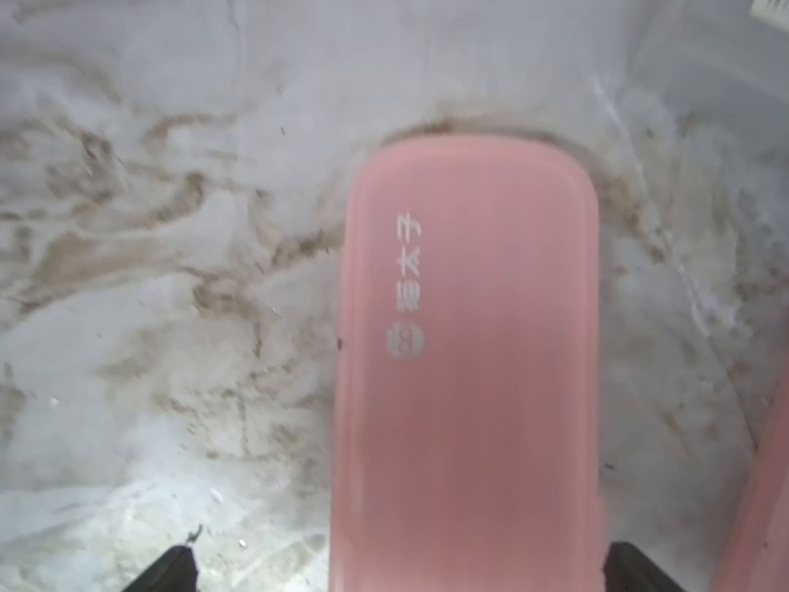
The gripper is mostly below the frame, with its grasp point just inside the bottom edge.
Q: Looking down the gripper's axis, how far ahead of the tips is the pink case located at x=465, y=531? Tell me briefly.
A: Roughly 0.019 m ahead of the tips.
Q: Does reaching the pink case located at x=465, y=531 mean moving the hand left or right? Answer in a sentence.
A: For the pink case located at x=465, y=531, it's right.
